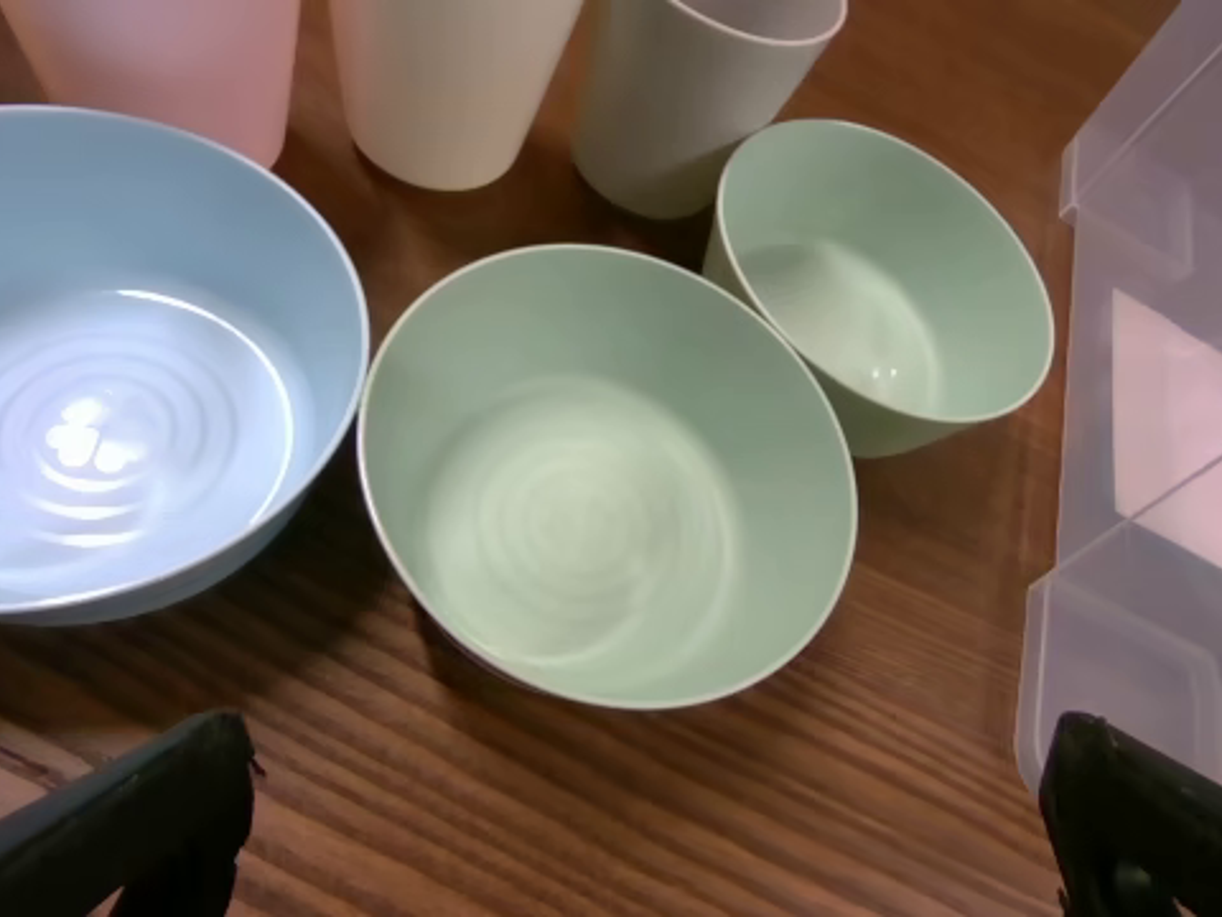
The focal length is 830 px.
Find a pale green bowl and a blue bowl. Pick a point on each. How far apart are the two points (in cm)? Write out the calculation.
Pale green bowl: at (609, 482), depth ≈ 23.9 cm
Blue bowl: at (105, 319), depth ≈ 21.3 cm
Offset in the image plane ≈ 13.7 cm
Depth offset = 23.9 - 21.3 = 2.6 cm
Total distance = √(offset in the image plane² + depth offset²) = √(13.7² + 2.6²) = 13.9 cm
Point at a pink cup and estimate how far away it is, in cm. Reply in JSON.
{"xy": [179, 62], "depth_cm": 19.4}
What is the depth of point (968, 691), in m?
0.246
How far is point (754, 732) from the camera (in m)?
0.219
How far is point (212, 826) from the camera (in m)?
0.087
